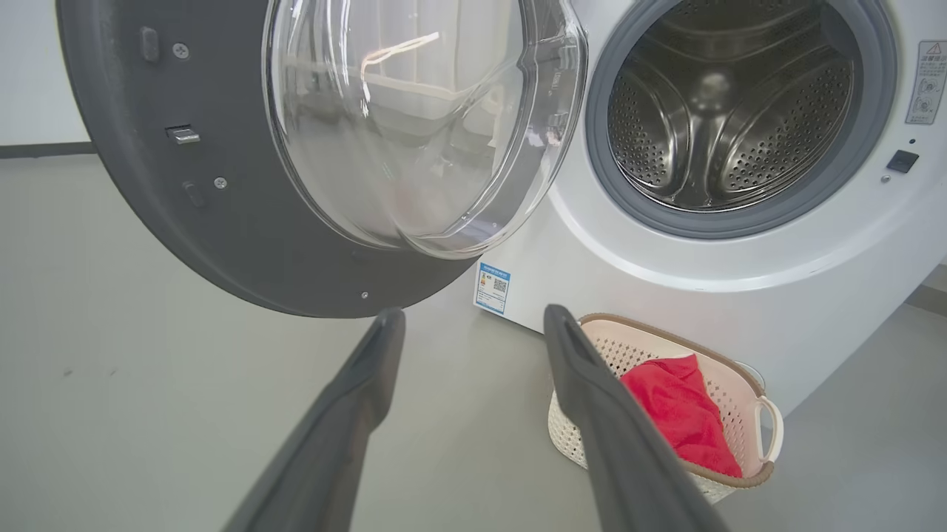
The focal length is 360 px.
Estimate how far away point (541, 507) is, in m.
0.481
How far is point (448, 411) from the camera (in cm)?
56.7
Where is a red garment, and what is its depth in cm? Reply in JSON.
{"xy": [662, 381], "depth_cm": 57.0}
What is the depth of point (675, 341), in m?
0.620
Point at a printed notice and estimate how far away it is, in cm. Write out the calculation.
Location: (491, 278)
Opposite edges: (487, 308), (495, 268)
Size in pixels = sqrt((495 - 487)^2 + (308 - 268)^2) = 41 px
True size: about 8.7 cm
Distance = focal length * true size / size in pixels = 360 * 8.7 / 41 = 76.4 cm
